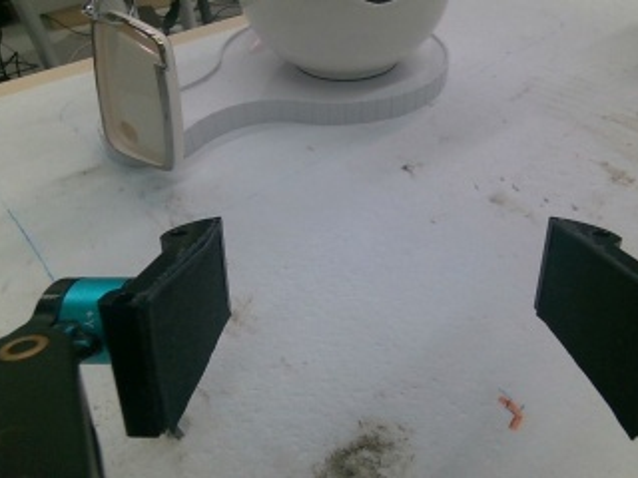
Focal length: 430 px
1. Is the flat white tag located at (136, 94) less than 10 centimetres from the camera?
no
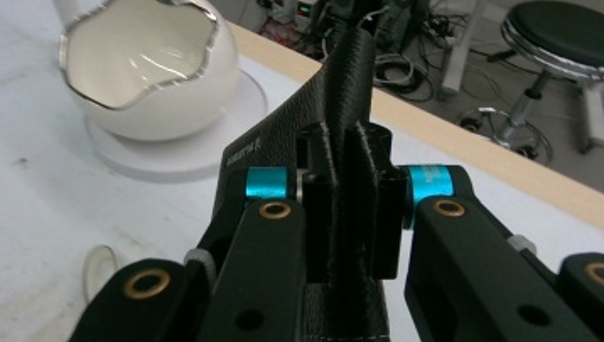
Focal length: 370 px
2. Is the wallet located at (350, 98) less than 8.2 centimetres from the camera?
no
